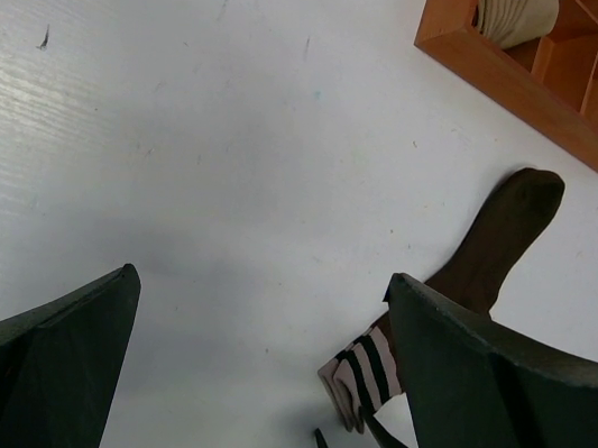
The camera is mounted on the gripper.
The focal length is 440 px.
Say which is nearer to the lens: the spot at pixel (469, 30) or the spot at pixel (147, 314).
The spot at pixel (147, 314)
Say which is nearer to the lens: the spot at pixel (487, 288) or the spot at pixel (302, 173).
The spot at pixel (302, 173)
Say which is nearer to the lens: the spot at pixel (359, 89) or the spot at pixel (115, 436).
The spot at pixel (115, 436)
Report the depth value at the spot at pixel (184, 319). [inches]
11.3 inches
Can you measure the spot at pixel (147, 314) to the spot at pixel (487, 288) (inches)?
12.9 inches
